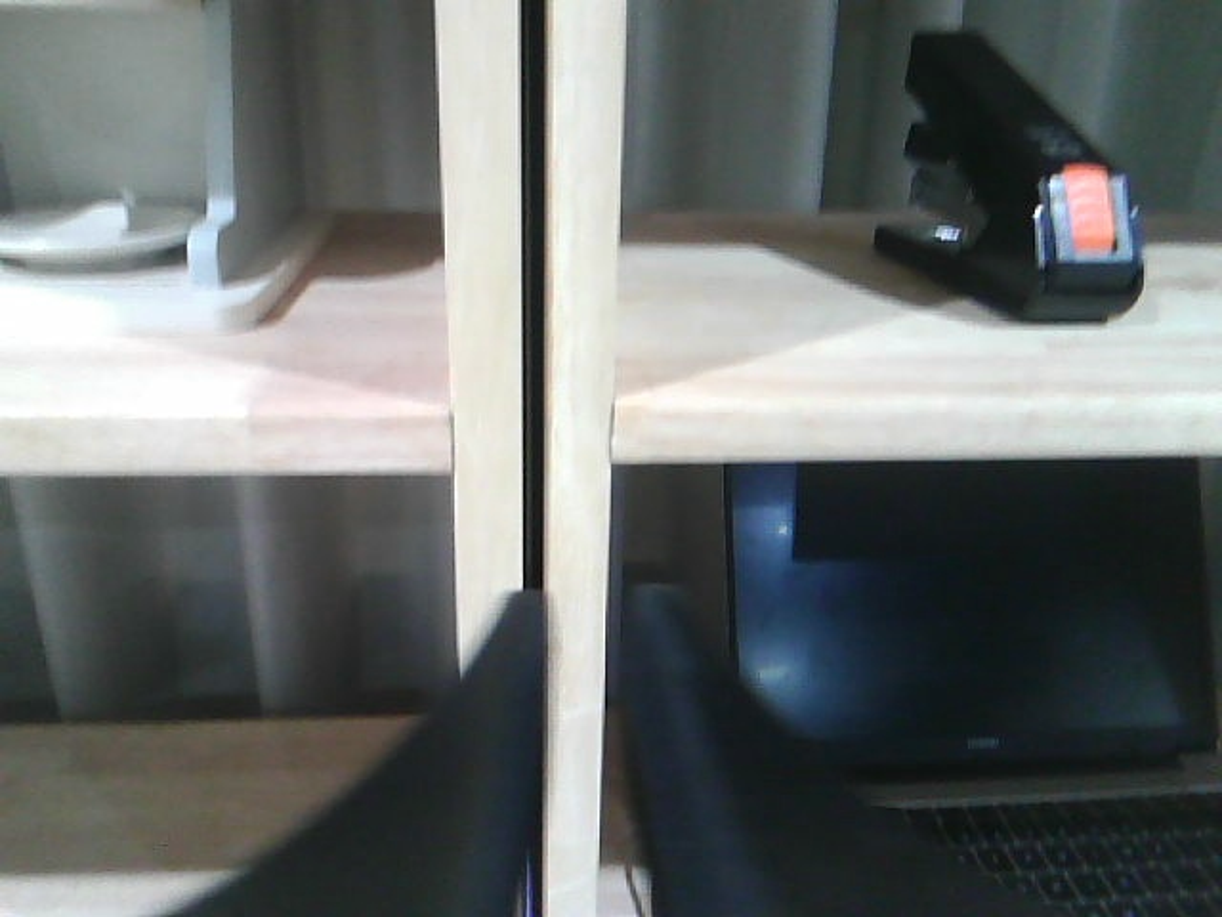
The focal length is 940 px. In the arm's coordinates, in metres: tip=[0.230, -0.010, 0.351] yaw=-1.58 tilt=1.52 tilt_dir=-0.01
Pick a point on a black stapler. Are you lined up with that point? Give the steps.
Black stapler: at (1037, 234)
Going straight down, the gripper lands at: (585, 777)
Gap right in the picture: about 0.155 m
Gap up in the picture: about 0.216 m
Picture right, in the arm's axes = (cos(yaw), sin(yaw)) = (cos(-1.58), sin(-1.58)) = (-0.009, -1.000)
Picture up, in the arm's axes = (-sin(yaw), cos(yaw)) = (1.000, -0.009)
Move = gap right * picture right + gap up * picture up = 0.155 * (-0.009, -1.000) + 0.216 * (1.000, -0.009) = (0.215, -0.157) m
Goal = tip + move = (0.230, -0.010) + (0.215, -0.157) = (0.445, -0.167) m
Length of the move = sqrt(0.215^2 + (-0.157)^2) = 0.266 m
Lined up (within 0.02 m)? 0.266 >= 0.02, so no
